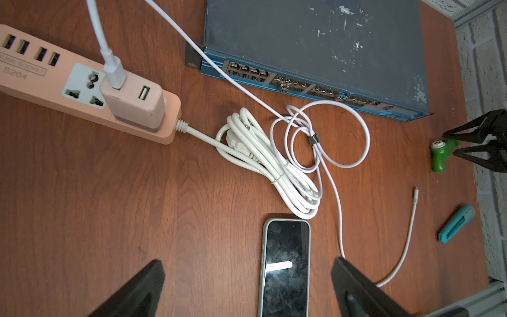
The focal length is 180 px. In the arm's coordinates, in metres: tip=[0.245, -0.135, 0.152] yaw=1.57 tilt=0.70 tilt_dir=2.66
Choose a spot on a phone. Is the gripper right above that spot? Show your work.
Phone: pixel (287, 263)
Spot straight below the gripper: (209, 221)
Gap right in the picture ≈ 0.107 m
Gap up in the picture ≈ -0.059 m
Picture right, in the arm's axes = (cos(yaw), sin(yaw)) = (cos(1.57), sin(1.57)) = (0.001, 1.000)
Picture up, in the arm's axes = (-sin(yaw), cos(yaw)) = (-1.000, 0.001)
Move = gap right × picture right + gap up × picture up = 0.107 × (0.001, 1.000) + (-0.059) × (-1.000, 0.001) = (0.059, 0.107) m
New position = tip + move = (0.245, -0.135) + (0.059, 0.107) = (0.304, -0.028) m
Length of the move = √(0.059² + 0.107²) = 0.122 m
Lined up (within 0.02 m)? 0.122 ≥ 0.02, so no
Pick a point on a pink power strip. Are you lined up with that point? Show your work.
Pink power strip: pixel (54, 77)
Spot straight below the gripper: (209, 221)
Gap right in the picture ≈ -0.151 m
Gap up in the picture ≈ 0.135 m
Picture right, in the arm's axes = (cos(yaw), sin(yaw)) = (cos(1.57), sin(1.57)) = (0.001, 1.000)
Picture up, in the arm's axes = (-sin(yaw), cos(yaw)) = (-1.000, 0.001)
Move = gap right × picture right + gap up × picture up = -0.151 × (0.001, 1.000) + 0.135 × (-1.000, 0.001) = (-0.135, -0.151) m
New position = tip + move = (0.245, -0.135) + (-0.135, -0.151) = (0.110, -0.286) m
Length of the move = √((-0.135)² + (-0.151)²) = 0.203 m
Lined up (within 0.02 m)? 0.203 ≥ 0.02, so no
